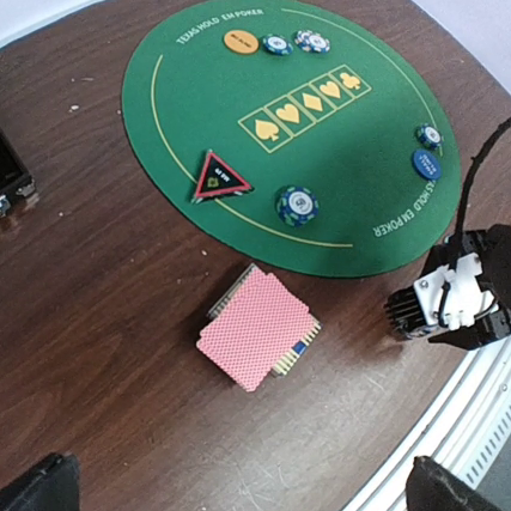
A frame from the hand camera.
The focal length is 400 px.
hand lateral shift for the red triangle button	2.0 cm left
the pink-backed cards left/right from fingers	1.4 cm right
